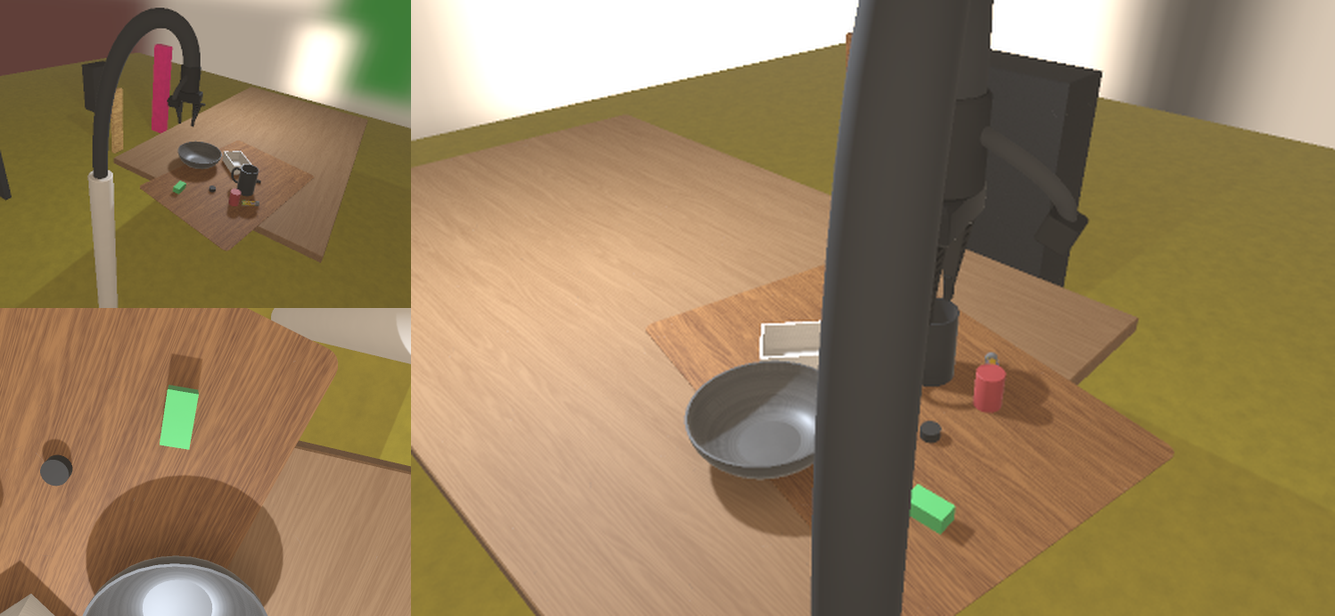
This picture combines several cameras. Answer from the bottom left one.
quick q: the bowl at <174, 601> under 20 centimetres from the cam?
nope
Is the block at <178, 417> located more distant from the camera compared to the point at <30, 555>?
nope
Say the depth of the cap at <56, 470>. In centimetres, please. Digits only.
37.5
